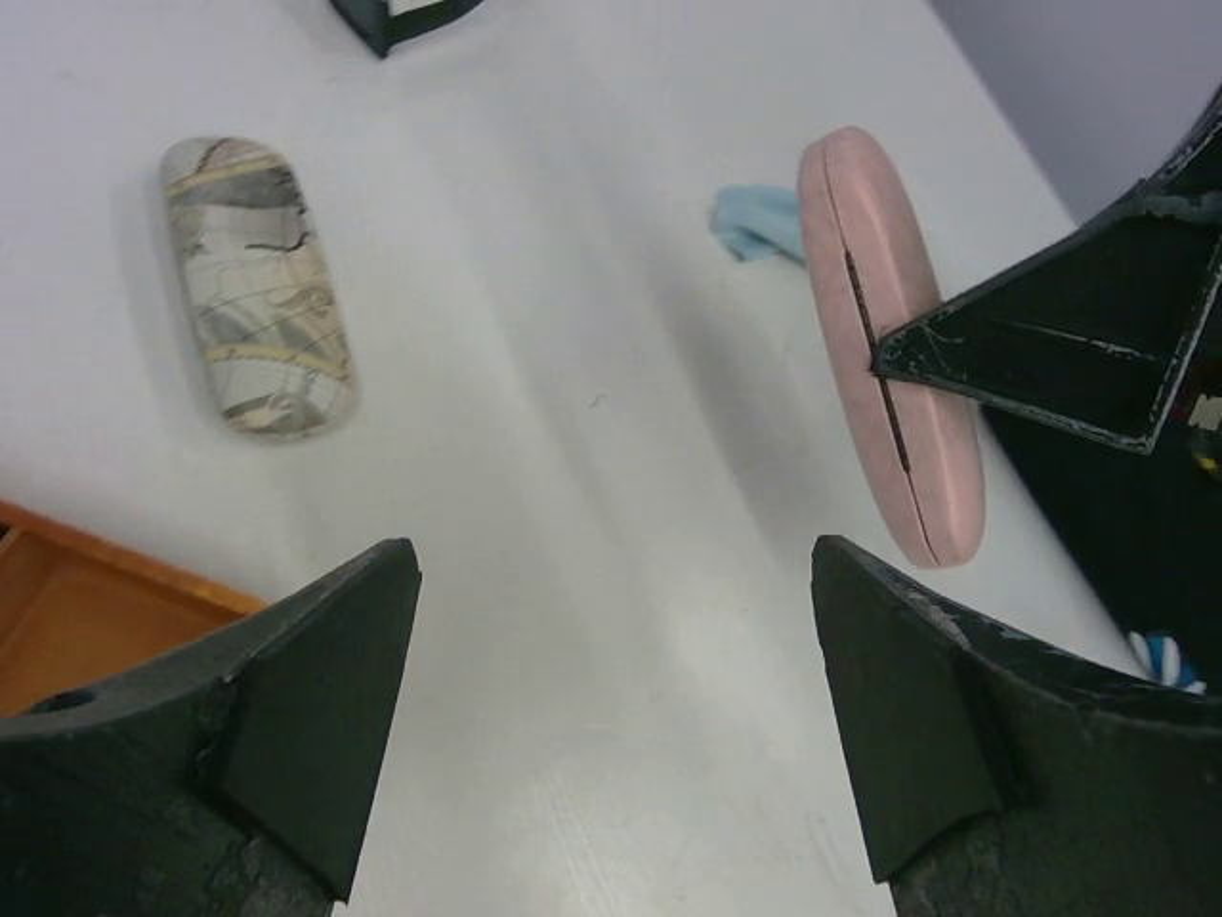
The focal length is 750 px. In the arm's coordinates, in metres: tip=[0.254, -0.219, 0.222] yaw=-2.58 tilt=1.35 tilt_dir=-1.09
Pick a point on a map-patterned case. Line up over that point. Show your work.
Map-patterned case: pixel (256, 281)
Spot straight below the gripper: (456, 700)
Error right in the image ≈ -0.110 m
Error up in the image ≈ 0.167 m
Image right, in the arm's axes = (cos(yaw), sin(yaw)) = (cos(-2.58), sin(-2.58)) = (-0.846, -0.533)
Image up, in the arm's axes = (-sin(yaw), cos(yaw)) = (0.533, -0.846)
Move = error right · image right + error up · image up = -0.110 · (-0.846, -0.533) + 0.167 · (0.533, -0.846) = (0.182, -0.083) m
Goal = tip + move = (0.254, -0.219) + (0.182, -0.083) = (0.436, -0.302) m
Distance to move = √(0.182² + (-0.083)²) = 0.200 m
Already lined up (within 0.02 m)? 0.200 ≥ 0.02, so no
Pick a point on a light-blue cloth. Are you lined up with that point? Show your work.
Light-blue cloth: pixel (757, 224)
Spot straight below the gripper: (456, 700)
Error right in the image ≈ 0.166 m
Error up in the image ≈ 0.307 m
Image right, in the arm's axes = (cos(yaw), sin(yaw)) = (cos(-2.58), sin(-2.58)) = (-0.846, -0.533)
Image up, in the arm's axes = (-sin(yaw), cos(yaw)) = (0.533, -0.846)
Move = error right · image right + error up · image up = 0.166 · (-0.846, -0.533) + 0.307 · (0.533, -0.846) = (0.023, -0.348) m
Goal = tip + move = (0.254, -0.219) + (0.023, -0.348) = (0.277, -0.567) m
Distance to move = √(0.023² + (-0.348)²) = 0.349 m
Lined up (within 0.02 m)? 0.349 ≥ 0.02, so no
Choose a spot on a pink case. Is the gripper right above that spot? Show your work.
Pink case: pixel (860, 218)
Spot straight below the gripper: (456, 700)
Error right in the image ≈ 0.088 m
Error up in the image ≈ 0.124 m
Image right, in the arm's axes = (cos(yaw), sin(yaw)) = (cos(-2.58), sin(-2.58)) = (-0.846, -0.533)
Image up, in the arm's axes = (-sin(yaw), cos(yaw)) = (0.533, -0.846)
Move = error right · image right + error up · image up = 0.088 · (-0.846, -0.533) + 0.124 · (0.533, -0.846) = (-0.008, -0.152) m
Goal = tip + move = (0.254, -0.219) + (-0.008, -0.152) = (0.246, -0.371) m
Distance to move = √((-0.008)² + (-0.152)²) = 0.152 m
Lined up (within 0.02 m)? 0.152 ≥ 0.02, so no
